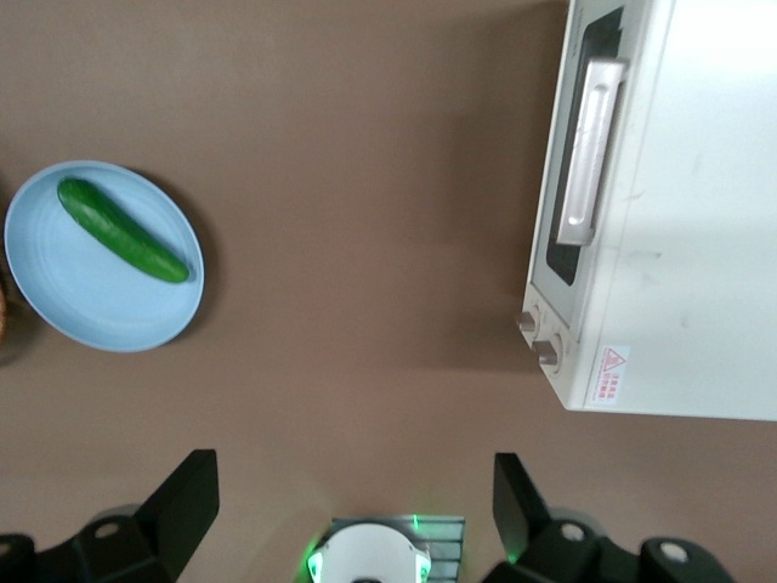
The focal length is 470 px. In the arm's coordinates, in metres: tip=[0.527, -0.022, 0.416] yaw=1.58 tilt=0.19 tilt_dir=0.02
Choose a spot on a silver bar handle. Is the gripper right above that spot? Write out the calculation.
Silver bar handle: at (605, 73)
Spot straight below the gripper: (385, 227)
Error right in the picture ≈ 0.161 m
Error up in the picture ≈ 0.141 m
Picture right, in the arm's axes = (cos(yaw), sin(yaw)) = (cos(1.58), sin(1.58)) = (-0.009, 1.000)
Picture up, in the arm's axes = (-sin(yaw), cos(yaw)) = (-1.000, -0.009)
Move = error right × picture right + error up × picture up = 0.161 × (-0.009, 1.000) + 0.141 × (-1.000, -0.009) = (-0.142, 0.160) m
Goal = tip + move = (0.527, -0.022) + (-0.142, 0.160) = (0.385, 0.138) m
Length of the move = √((-0.142)² + 0.160²) = 0.214 m
Lined up (within 0.02 m)? 0.214 ≥ 0.02, so no
